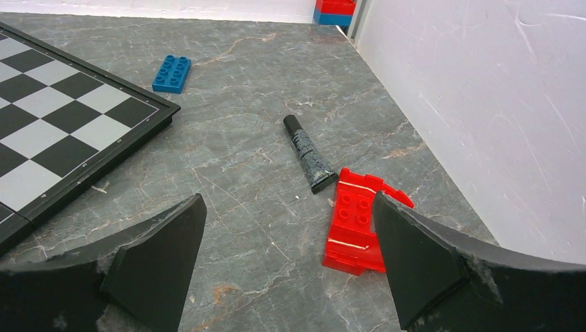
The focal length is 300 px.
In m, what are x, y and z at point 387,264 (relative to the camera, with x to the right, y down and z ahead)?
(0.041, 0.042, 0.129)

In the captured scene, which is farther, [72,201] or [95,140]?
[95,140]

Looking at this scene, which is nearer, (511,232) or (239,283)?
(239,283)

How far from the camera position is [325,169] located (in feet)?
0.945

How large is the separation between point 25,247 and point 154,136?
13.6cm

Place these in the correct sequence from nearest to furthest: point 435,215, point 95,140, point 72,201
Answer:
point 72,201 → point 95,140 → point 435,215

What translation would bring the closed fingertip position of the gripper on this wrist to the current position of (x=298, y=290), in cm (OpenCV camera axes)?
(0.7, 7.7, 7.6)

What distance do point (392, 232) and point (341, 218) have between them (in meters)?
0.130

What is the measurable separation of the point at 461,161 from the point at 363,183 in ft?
0.572

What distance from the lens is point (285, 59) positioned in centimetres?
44.0

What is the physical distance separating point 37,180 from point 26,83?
13.4 centimetres

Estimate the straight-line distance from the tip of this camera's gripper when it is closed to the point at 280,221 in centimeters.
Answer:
11.7

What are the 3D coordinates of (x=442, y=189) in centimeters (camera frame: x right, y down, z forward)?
(16.1, 2.4, 31.8)

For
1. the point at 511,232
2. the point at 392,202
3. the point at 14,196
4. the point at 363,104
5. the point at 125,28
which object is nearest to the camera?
the point at 392,202

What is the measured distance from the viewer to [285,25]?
51.4 cm

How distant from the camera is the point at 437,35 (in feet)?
1.288

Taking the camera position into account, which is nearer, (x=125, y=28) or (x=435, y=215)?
(x=435, y=215)

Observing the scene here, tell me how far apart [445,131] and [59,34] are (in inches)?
20.84

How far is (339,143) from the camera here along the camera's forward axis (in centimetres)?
34.0

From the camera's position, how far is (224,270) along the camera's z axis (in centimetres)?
22.6

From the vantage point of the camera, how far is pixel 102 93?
0.304 metres

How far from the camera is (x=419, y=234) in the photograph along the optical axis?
3.77 inches

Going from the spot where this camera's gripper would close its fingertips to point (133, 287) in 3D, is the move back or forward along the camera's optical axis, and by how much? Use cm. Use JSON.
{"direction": "back", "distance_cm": 6.8}

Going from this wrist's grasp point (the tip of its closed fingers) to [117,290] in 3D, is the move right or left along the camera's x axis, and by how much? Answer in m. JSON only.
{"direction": "left", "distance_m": 0.042}

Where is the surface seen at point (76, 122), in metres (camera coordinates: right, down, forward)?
(-0.198, -0.041, 0.273)

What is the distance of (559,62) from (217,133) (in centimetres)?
32.6

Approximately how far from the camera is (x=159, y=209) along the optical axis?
0.251 meters
